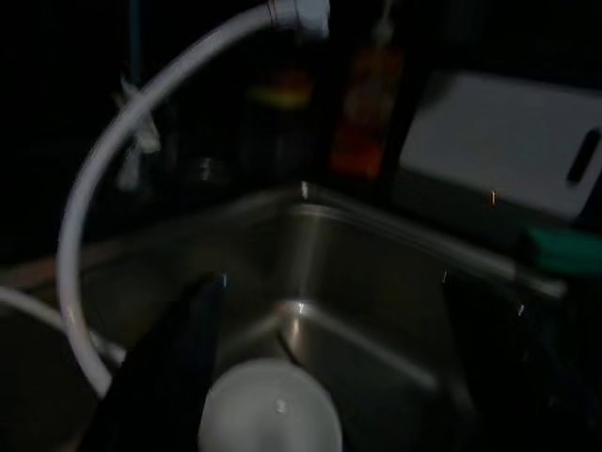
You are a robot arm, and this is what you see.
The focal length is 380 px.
Q: How far is the surface at (x=330, y=225) from me, looking through this camera, in centimetres? Number only.
A: 50.3
Q: Can you tell how far the surface at (x=302, y=356) is from the camera, in centimetres? Number only.
A: 47.6
Q: What's the distance from my viewpoint to the surface at (x=517, y=330), in centimetres? Number only.
A: 7.7
